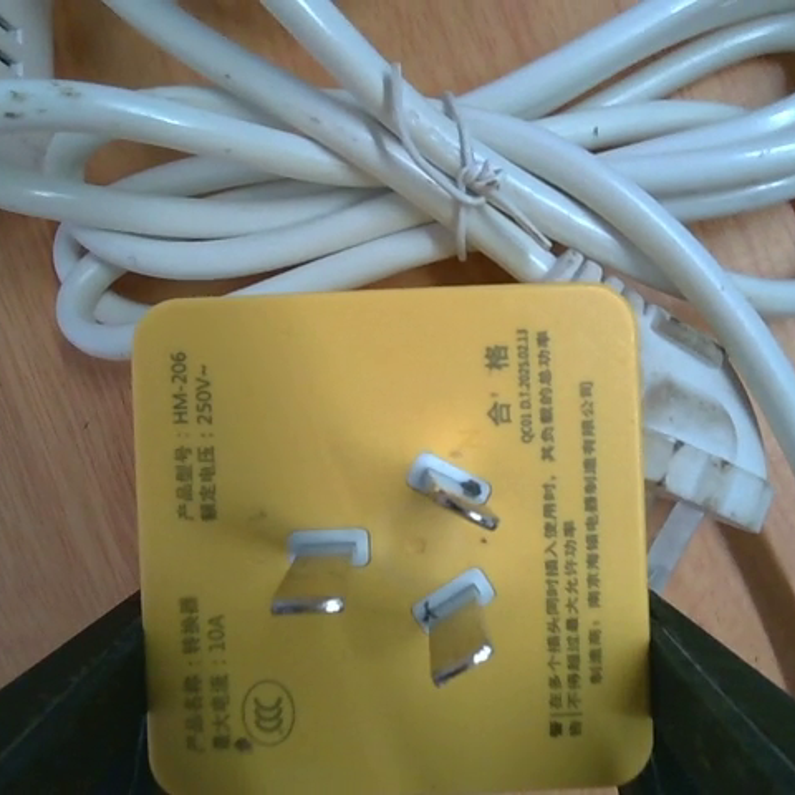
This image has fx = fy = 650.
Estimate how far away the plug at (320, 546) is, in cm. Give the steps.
Physical span ≈ 5.6 cm
Opposite edges: (141, 554), (642, 533)
Span in pixels = √((642 − 141)² + (554 − 533)²) = 501 px
Distance = focal length × physical span ÷ span in pixels = 650 × 5.6 ÷ 501 = 7.3 cm
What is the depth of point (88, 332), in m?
0.120
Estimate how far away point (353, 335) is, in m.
0.072
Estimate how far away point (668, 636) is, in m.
0.070
